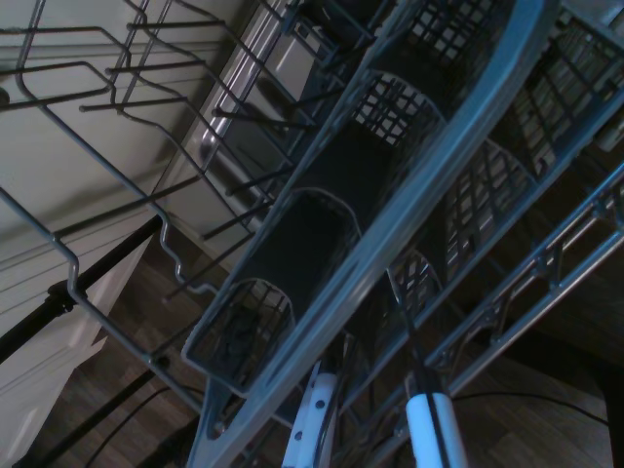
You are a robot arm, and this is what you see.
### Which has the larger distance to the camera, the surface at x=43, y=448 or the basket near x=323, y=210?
The surface at x=43, y=448

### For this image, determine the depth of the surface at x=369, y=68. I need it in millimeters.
~238 mm

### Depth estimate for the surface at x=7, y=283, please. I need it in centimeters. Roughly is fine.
~85 cm

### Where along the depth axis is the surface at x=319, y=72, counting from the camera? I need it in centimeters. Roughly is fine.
~36 cm

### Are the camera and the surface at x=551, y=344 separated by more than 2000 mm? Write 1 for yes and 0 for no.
0

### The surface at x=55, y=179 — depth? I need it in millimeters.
~769 mm

